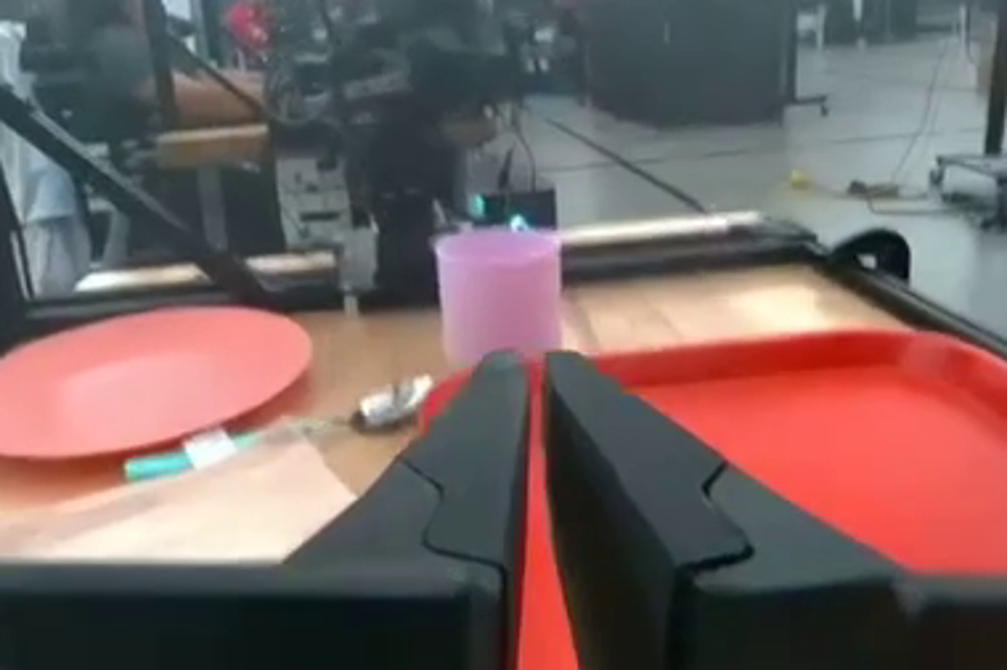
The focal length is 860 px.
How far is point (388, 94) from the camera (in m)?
0.598
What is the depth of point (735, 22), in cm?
514.0
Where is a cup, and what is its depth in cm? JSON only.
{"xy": [499, 266], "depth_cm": 56.4}
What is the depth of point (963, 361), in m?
0.532
